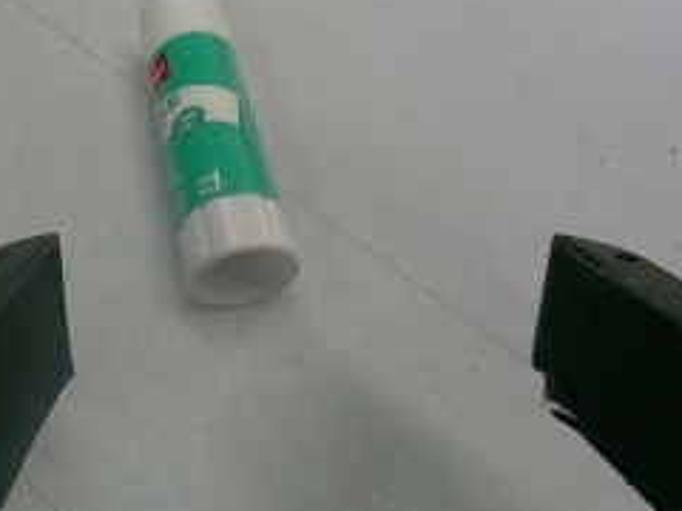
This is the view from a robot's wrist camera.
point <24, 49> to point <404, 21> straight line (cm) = 13
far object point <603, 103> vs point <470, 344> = point <603, 103>
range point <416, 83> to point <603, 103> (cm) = 6
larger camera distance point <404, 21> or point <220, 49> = point <404, 21>
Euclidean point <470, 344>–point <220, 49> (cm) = 10
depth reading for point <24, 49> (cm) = 19
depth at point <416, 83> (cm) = 20
